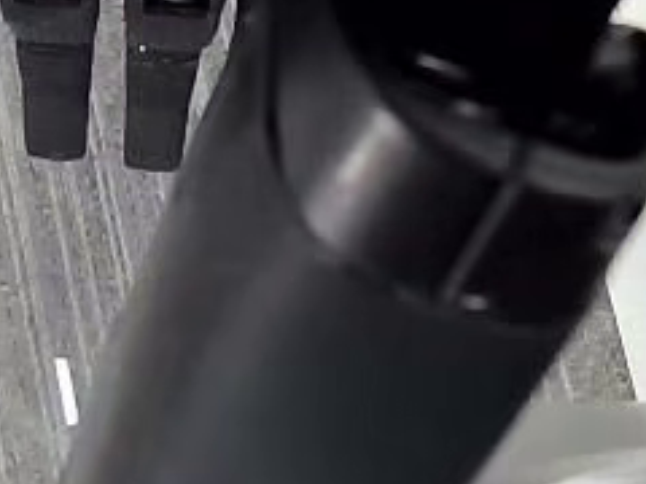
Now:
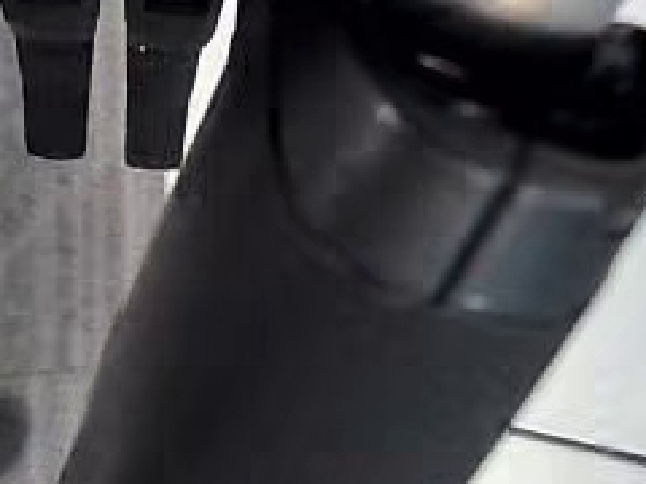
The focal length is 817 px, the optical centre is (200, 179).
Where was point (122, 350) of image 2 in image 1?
on the gripper
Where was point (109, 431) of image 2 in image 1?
on the gripper
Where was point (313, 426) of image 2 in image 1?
on the gripper
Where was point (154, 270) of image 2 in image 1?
on the gripper
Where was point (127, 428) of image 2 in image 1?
on the gripper
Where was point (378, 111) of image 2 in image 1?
on the gripper
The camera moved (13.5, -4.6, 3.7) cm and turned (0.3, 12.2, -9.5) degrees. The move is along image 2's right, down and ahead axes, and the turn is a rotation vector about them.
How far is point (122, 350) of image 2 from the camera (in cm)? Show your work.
Match in image 1: it moves with the camera, so can't triangulate
Depth ≈ 7.3 cm
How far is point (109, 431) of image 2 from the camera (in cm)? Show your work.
Match in image 1: it moves with the camera, so can't triangulate
Depth ≈ 7.6 cm
